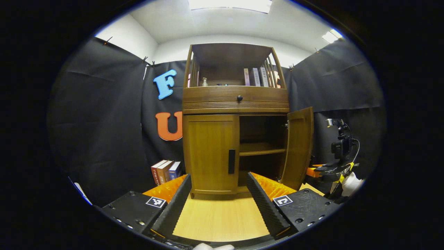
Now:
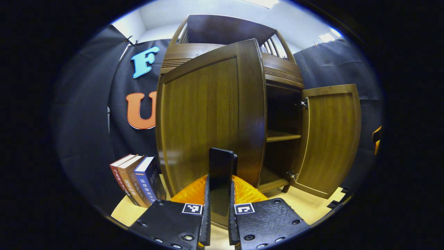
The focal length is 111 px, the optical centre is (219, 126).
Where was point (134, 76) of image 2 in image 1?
[159, 97]
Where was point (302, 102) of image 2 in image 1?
[286, 124]
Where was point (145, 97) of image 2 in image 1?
[171, 116]
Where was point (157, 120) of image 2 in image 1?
[184, 141]
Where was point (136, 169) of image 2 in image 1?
[169, 169]
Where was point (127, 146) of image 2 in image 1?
[157, 153]
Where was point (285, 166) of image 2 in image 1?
[276, 172]
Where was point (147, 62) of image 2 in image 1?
[168, 85]
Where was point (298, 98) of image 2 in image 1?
[284, 120]
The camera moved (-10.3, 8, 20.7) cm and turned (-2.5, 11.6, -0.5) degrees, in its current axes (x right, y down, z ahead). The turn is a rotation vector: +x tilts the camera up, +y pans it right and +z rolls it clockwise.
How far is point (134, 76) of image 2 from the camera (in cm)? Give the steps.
In image 1: (159, 97)
Lens distortion: too large to triangulate
Depth ~ 57.7 cm
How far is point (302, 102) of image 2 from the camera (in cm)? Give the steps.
In image 1: (286, 124)
Lens distortion: too large to triangulate
Depth ~ 35.5 cm
